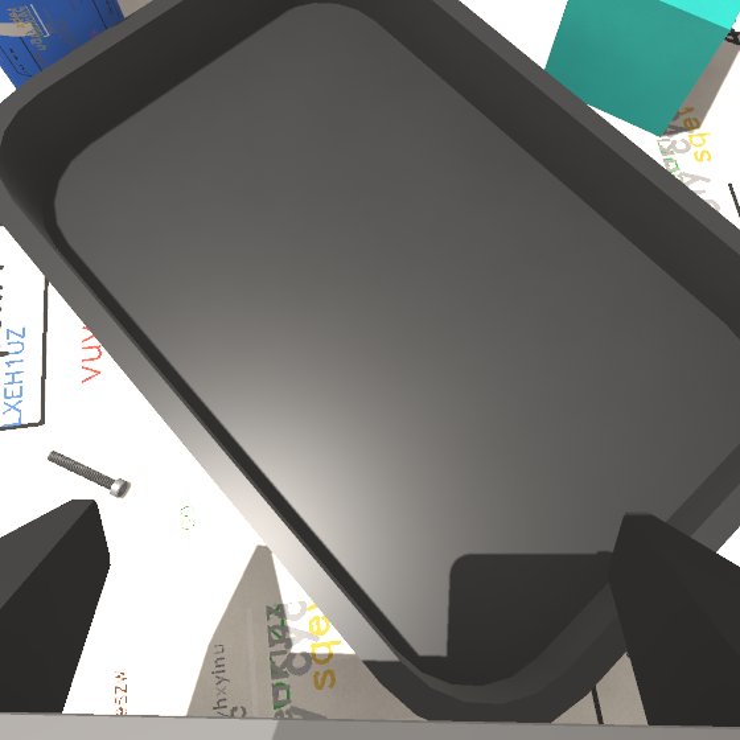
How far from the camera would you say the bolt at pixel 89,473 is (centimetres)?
22.1 centimetres

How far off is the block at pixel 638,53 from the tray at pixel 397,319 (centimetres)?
13.3 centimetres

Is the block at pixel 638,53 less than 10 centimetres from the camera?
Nope

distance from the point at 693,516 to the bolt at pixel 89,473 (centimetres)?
19.5 centimetres

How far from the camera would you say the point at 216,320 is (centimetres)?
24.0 centimetres

